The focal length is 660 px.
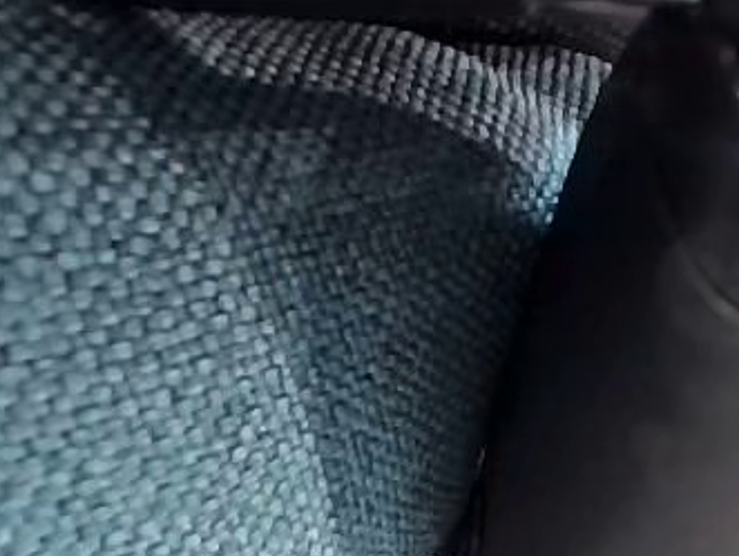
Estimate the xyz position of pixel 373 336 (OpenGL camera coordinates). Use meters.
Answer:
(0.000, -0.006, -0.064)

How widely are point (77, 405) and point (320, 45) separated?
37 millimetres

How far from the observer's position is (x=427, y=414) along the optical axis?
0.225 feet

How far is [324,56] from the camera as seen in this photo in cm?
6.2

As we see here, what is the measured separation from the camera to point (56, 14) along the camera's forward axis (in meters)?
0.057

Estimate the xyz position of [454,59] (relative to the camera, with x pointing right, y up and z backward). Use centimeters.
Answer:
(0.8, 2.2, -6.4)

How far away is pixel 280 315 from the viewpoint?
6.2 centimetres

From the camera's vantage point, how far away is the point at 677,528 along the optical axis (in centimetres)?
5.9

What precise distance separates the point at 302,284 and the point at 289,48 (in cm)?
2.2

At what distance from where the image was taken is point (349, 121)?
62 millimetres

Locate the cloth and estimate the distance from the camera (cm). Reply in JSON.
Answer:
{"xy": [54, 398], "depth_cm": 5.9}

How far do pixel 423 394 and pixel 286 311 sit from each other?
16 mm

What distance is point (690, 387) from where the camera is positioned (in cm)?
5.3

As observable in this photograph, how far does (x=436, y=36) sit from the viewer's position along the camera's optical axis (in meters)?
0.064
